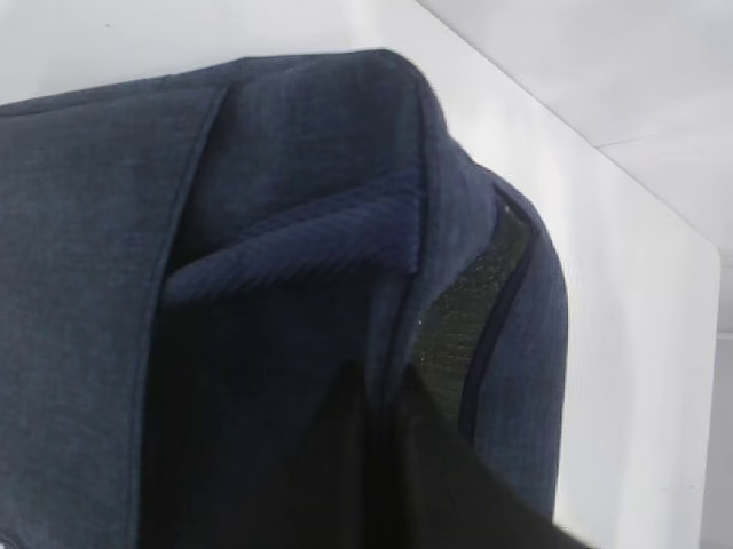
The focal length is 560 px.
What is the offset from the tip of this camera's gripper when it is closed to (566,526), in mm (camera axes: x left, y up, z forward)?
(-175, -209, 384)

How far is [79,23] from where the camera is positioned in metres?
0.262

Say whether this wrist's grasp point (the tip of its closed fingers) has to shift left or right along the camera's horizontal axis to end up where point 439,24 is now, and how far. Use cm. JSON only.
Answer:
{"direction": "right", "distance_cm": 5.1}

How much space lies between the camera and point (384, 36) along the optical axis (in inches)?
15.04

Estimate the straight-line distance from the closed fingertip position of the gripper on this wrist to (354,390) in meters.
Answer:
0.021

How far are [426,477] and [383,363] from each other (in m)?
0.036

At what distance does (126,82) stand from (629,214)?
0.511m

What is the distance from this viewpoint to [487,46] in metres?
0.440

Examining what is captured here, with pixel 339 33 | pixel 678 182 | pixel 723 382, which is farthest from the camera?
pixel 723 382

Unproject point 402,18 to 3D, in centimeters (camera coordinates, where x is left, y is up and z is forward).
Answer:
(-2.5, 16.5, 39.3)

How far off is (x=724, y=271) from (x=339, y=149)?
0.872 metres

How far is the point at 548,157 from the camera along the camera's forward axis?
0.503 metres

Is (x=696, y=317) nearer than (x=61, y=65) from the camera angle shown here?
No

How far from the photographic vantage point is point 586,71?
1.459 ft

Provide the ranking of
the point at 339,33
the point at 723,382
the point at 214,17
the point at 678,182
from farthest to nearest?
the point at 723,382
the point at 678,182
the point at 339,33
the point at 214,17

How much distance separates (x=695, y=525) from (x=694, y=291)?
0.925 ft

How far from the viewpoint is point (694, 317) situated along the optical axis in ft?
2.270

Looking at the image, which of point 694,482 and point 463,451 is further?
point 694,482

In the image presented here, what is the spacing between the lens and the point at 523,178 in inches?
18.89

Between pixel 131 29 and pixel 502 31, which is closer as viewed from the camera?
pixel 131 29

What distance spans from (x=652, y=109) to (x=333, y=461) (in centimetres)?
48.7

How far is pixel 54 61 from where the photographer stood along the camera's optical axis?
255 millimetres

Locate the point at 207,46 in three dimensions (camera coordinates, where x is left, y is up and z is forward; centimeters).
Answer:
(8.4, 11.1, 30.1)

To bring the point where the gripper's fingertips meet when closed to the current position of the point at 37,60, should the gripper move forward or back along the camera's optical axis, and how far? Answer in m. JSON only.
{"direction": "forward", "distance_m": 0.130}

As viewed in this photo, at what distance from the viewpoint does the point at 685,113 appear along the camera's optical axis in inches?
18.55

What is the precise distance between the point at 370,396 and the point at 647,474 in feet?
2.037

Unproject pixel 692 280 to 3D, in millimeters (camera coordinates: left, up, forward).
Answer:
(-395, -30, 690)
